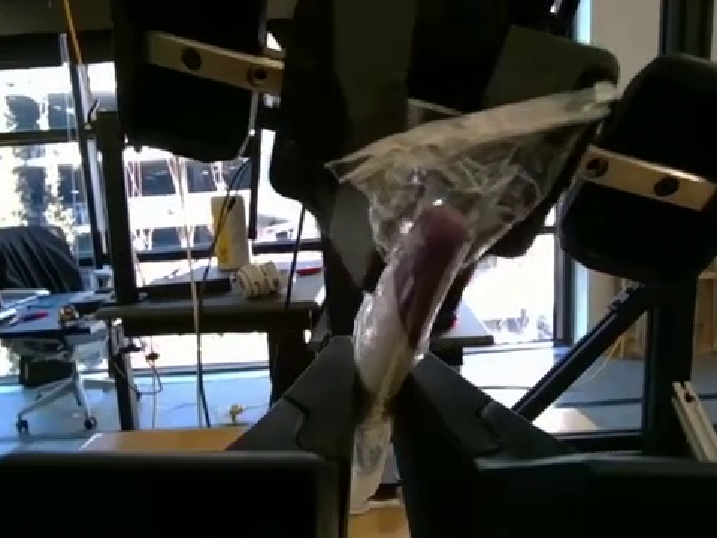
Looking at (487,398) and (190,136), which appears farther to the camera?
(190,136)

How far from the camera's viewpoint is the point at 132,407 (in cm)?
203.5

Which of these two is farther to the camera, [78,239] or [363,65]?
[78,239]

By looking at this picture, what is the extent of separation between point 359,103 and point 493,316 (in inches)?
136.26

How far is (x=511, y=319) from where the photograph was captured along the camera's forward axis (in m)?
3.445

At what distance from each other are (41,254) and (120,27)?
2990 millimetres

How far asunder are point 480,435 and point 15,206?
3.769 m

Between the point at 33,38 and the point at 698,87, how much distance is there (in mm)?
3758

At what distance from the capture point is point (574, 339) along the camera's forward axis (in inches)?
135.77

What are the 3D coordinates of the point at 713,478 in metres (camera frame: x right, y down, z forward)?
(0.026, 0.015, 0.037)

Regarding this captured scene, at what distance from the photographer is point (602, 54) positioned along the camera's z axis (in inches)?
4.76

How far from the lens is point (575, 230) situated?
160 millimetres

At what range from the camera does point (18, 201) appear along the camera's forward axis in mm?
3022

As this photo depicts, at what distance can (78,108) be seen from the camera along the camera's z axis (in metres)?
2.976

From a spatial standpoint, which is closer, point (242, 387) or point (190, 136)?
point (190, 136)

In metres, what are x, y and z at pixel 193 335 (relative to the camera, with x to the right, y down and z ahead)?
(-0.325, 0.131, 0.927)

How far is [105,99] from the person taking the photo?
118.00 inches

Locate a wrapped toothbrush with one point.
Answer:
(416, 284)
